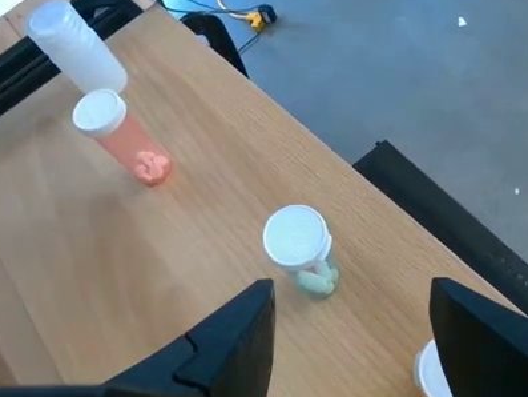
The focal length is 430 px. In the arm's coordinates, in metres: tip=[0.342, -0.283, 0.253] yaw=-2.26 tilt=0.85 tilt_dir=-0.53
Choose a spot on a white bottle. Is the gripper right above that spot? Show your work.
White bottle: pixel (60, 32)
Where the gripper would land: (382, 364)
Gap right in the picture ≈ -0.181 m
Gap up in the picture ≈ 0.188 m
Picture right, in the arm's axes = (cos(yaw), sin(yaw)) = (cos(-2.26), sin(-2.26)) = (-0.636, -0.772)
Picture up, in the arm's axes = (-sin(yaw), cos(yaw)) = (0.772, -0.636)
Move = gap right × picture right + gap up × picture up = -0.181 × (-0.636, -0.772) + 0.188 × (0.772, -0.636) = (0.260, 0.020) m
New position = tip + move = (0.342, -0.283) + (0.260, 0.020) = (0.602, -0.263) m
Distance to move = √(0.260² + 0.020²) = 0.261 m
Lined up (within 0.02 m)? 0.261 ≥ 0.02, so no
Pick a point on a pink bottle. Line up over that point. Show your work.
Pink bottle: pixel (104, 120)
Where the gripper would land: (382, 364)
Gap right in the picture ≈ -0.134 m
Gap up in the picture ≈ 0.115 m
Picture right, in the arm's axes = (cos(yaw), sin(yaw)) = (cos(-2.26), sin(-2.26)) = (-0.636, -0.772)
Picture up, in the arm's axes = (-sin(yaw), cos(yaw)) = (0.772, -0.636)
Move = gap right × picture right + gap up × picture up = -0.134 × (-0.636, -0.772) + 0.115 × (0.772, -0.636) = (0.174, 0.030) m
New position = tip + move = (0.342, -0.283) + (0.174, 0.030) = (0.516, -0.253) m
Distance to move = √(0.174² + 0.030²) = 0.177 m
Lined up before the move (within 0.02 m)? 0.177 ≥ 0.02, so no
